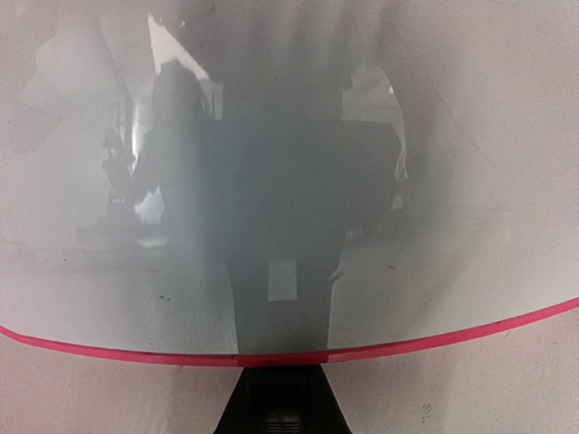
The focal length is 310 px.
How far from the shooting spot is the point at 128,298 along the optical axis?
96mm

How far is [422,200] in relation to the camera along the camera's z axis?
0.079 meters

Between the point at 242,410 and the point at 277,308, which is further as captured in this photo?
the point at 277,308

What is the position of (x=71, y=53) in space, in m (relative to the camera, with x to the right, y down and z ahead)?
(-0.052, -0.040, 0.057)

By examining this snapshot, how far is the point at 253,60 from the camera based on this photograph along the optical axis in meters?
0.062

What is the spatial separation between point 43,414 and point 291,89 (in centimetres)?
17.1

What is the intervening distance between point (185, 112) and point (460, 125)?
69 mm

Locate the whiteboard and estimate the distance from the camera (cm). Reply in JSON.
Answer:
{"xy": [289, 181], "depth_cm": 7.6}

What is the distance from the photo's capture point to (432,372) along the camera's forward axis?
0.097 meters

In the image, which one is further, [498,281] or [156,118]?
[498,281]

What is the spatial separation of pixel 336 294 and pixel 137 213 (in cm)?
6.3

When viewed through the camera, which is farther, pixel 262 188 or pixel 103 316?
pixel 103 316

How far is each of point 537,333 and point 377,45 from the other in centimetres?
12.7

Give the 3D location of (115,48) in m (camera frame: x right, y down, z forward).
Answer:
(-0.039, -0.039, 0.058)

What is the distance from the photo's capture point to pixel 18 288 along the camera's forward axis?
9.8cm

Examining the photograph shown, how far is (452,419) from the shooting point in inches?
3.50

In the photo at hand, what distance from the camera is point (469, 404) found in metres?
0.090

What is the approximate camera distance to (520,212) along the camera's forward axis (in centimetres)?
7.9
